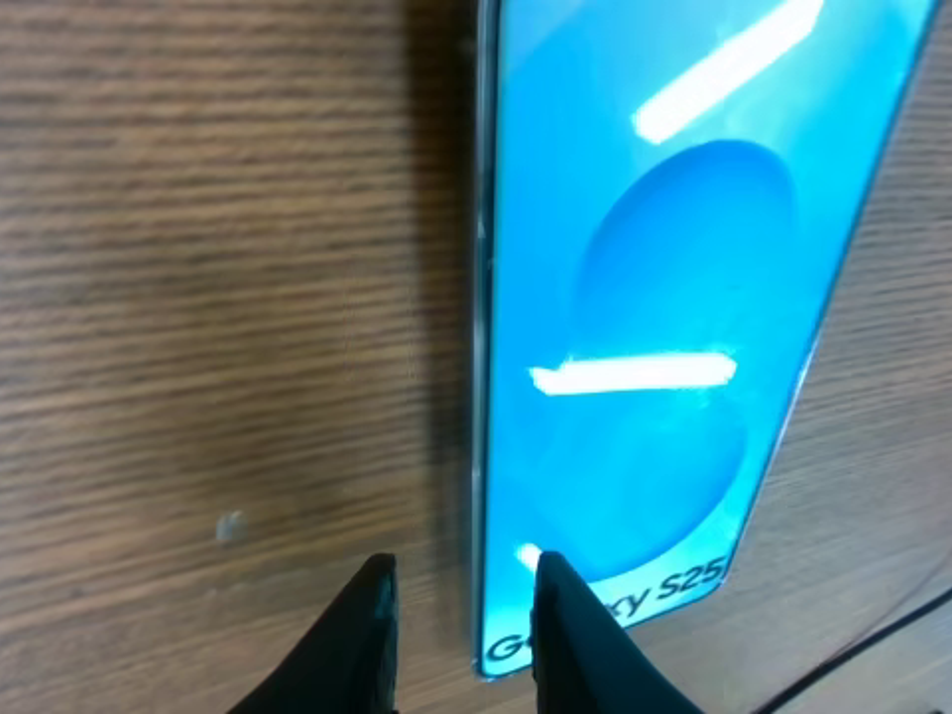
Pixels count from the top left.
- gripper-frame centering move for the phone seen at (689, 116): right 2.9 centimetres, up 6.4 centimetres
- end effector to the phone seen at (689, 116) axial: 1.8 centimetres
